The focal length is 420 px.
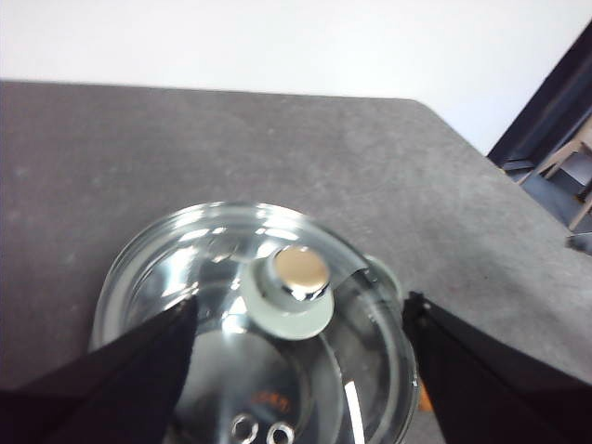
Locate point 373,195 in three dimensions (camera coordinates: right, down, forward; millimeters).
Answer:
(134, -46, 729)

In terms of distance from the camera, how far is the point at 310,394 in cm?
39.2

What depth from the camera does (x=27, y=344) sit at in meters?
0.375

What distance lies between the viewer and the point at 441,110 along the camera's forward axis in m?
1.224

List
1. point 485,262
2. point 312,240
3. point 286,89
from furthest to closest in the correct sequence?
point 286,89, point 485,262, point 312,240

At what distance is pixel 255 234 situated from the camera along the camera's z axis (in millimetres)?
392

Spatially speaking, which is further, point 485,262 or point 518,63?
point 518,63

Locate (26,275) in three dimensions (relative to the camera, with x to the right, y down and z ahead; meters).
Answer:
(-0.264, 0.052, 0.419)

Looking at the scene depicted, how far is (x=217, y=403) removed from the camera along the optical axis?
36.9cm

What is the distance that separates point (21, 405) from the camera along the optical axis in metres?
0.062

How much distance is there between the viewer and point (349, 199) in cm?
69.6

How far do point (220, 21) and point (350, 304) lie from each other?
0.524 m

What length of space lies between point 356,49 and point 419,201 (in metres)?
0.358

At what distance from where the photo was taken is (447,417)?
10.6 cm

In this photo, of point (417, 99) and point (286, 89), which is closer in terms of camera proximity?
point (286, 89)

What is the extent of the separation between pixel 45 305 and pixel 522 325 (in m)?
0.619

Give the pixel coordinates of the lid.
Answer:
[221,267]

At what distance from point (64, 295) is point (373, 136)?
0.662 m
